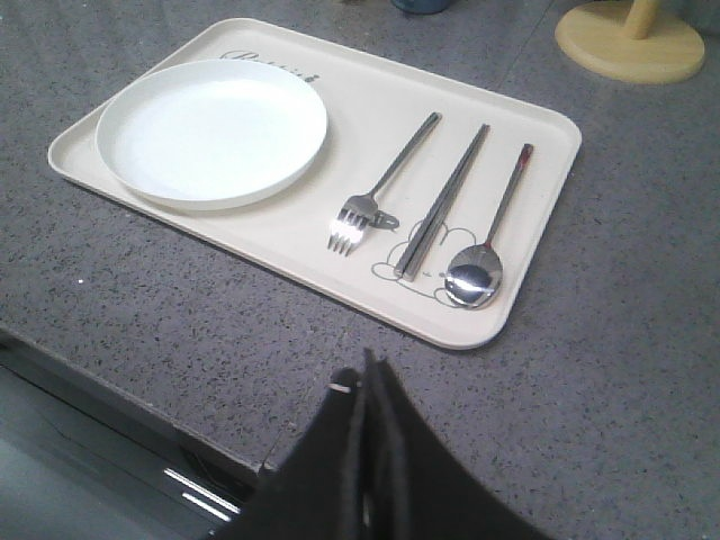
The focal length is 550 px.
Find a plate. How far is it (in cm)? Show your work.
Pixel: (208, 134)
Endpoints: (96, 135), (324, 135)
Apparent size = 324 − 96 = 228 px
Physical size ≈ 18.3 cm
Depth = focal length × physical size ÷ apparent size = 550 × 18.3 ÷ 228 = 44.1 cm
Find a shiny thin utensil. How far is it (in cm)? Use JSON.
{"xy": [413, 255], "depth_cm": 39.4}
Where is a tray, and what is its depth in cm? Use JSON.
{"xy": [378, 100], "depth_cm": 51.4}
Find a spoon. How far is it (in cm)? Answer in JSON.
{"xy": [474, 276], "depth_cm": 37.4}
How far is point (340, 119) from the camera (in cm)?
49.4
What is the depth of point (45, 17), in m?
0.600
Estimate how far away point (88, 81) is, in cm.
52.8
